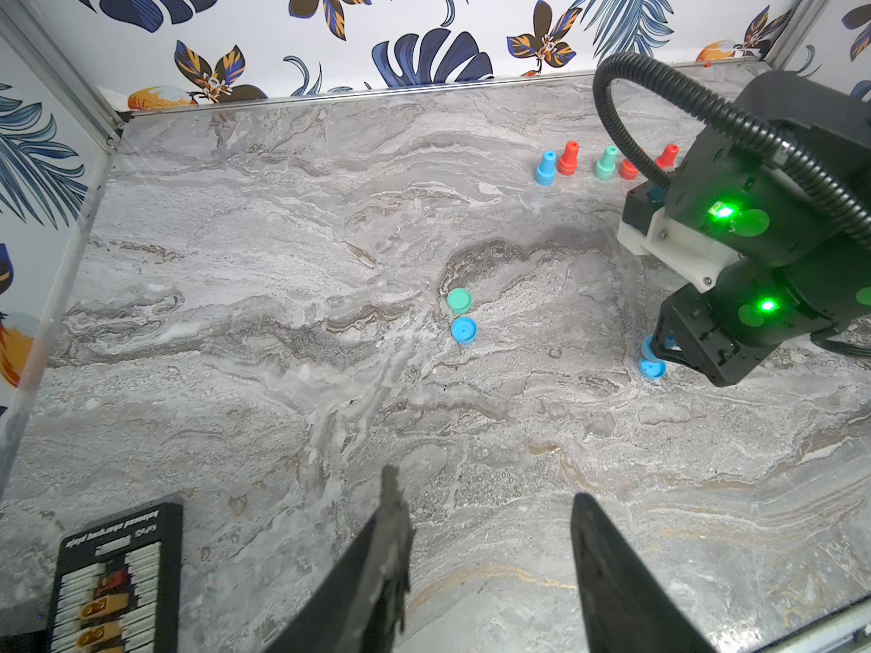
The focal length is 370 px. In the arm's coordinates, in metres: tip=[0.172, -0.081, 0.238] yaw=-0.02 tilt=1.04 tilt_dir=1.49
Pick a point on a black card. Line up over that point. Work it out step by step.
Black card: at (116, 576)
Going straight down, the gripper lands at: (463, 544)
Gap right in the picture ≈ -0.237 m
Gap up in the picture ≈ -0.018 m
Picture right, in the arm's axes = (cos(yaw), sin(yaw)) = (cos(-0.02), sin(-0.02)) = (1.000, -0.020)
Picture up, in the arm's axes = (-sin(yaw), cos(yaw)) = (0.020, 1.000)
Move = gap right * picture right + gap up * picture up = -0.237 * (1.000, -0.020) + (-0.018) * (0.020, 1.000) = (-0.237, -0.013) m
Target = tip + move = (0.172, -0.081) + (-0.237, -0.013) = (-0.065, -0.094) m
Length of the move = sqrt((-0.237)^2 + (-0.013)^2) = 0.237 m
Lined up to begin with (within 0.02 m)? 0.237 >= 0.02, so no
